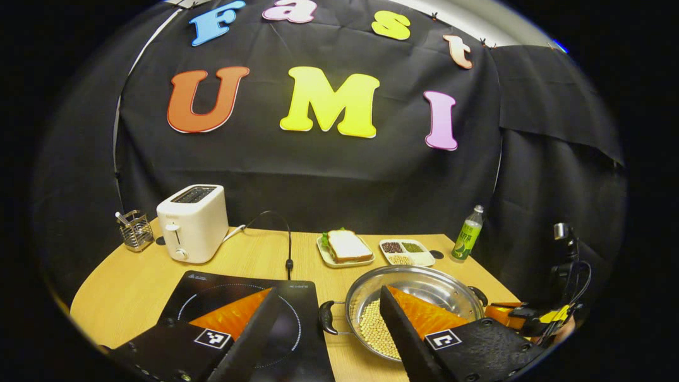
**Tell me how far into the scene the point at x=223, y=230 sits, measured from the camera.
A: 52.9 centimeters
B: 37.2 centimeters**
A

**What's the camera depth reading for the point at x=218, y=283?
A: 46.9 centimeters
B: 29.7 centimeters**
B

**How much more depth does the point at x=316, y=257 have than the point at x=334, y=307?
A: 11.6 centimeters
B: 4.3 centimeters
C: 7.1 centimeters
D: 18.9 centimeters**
D

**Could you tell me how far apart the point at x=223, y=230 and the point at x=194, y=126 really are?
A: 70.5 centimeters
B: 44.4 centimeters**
B

